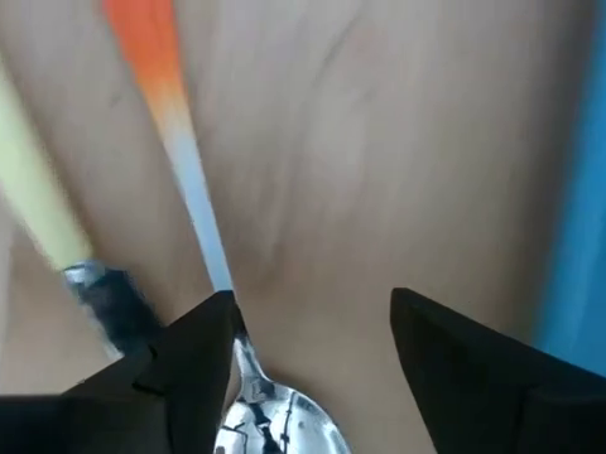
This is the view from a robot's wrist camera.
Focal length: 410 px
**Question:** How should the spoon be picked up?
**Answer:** Close the jaws gently across its narrow handle and lift it slowly so it doesn't twist.

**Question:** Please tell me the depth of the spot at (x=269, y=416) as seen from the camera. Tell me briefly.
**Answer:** Estimated at 11.2 centimetres.

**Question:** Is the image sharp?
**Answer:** No, the photo is rather soft and blurry, especially toward the top and right.

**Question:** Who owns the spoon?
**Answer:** Can't tell from the photo.

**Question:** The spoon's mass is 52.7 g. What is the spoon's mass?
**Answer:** The spoon's mass is 52.7 g.

